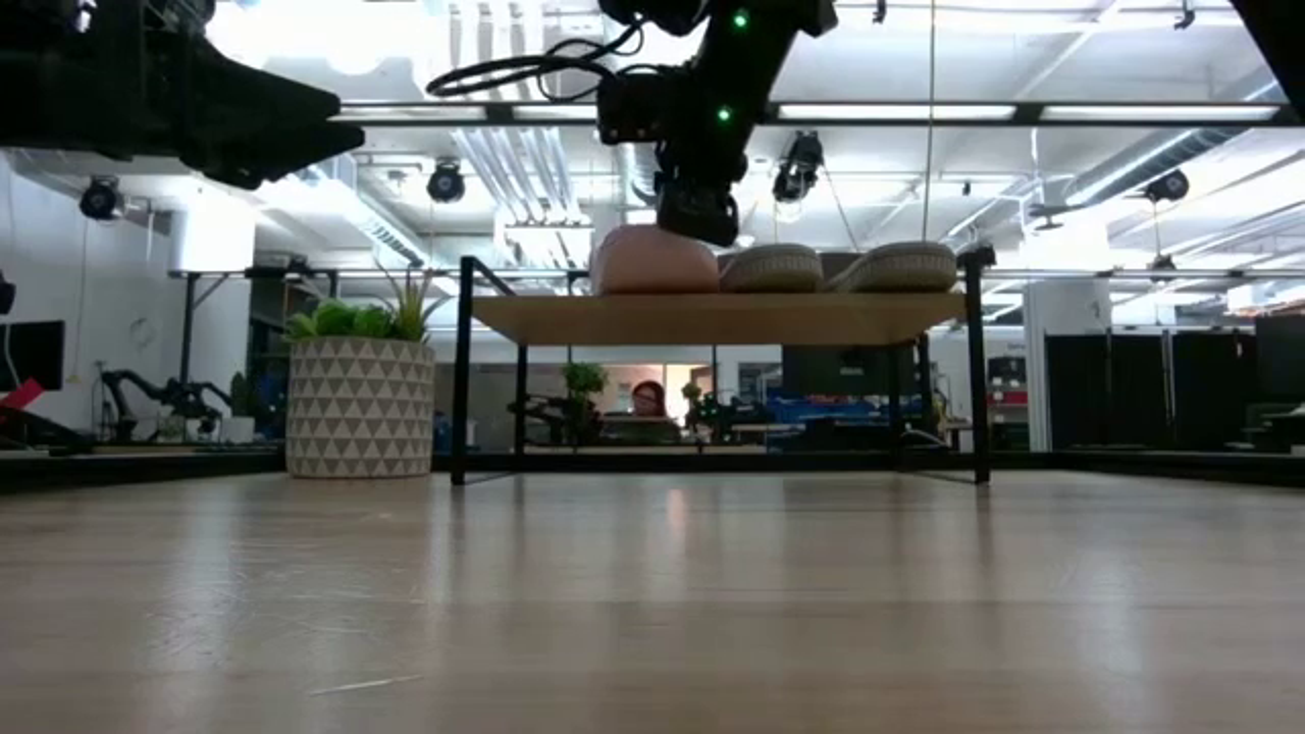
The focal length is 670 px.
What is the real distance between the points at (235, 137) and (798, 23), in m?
0.332
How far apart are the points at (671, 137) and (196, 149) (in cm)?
30.6
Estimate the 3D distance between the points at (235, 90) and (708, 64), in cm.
27.9
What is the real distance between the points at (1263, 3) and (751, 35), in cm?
30.5
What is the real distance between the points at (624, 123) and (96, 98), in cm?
27.8
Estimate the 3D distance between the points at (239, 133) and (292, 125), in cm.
2.8
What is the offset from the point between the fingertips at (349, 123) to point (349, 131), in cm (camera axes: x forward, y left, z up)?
3.0, 1.4, 0.6
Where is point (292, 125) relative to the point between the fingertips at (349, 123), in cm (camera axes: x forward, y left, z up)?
-4.3, 1.3, -1.7
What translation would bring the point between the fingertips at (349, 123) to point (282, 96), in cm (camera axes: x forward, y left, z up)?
-4.9, 1.6, -0.3
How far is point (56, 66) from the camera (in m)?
0.368
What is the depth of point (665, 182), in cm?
44.5
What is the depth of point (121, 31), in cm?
31.7
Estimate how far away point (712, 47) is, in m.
0.425
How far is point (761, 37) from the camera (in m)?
0.410
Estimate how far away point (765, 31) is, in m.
0.407
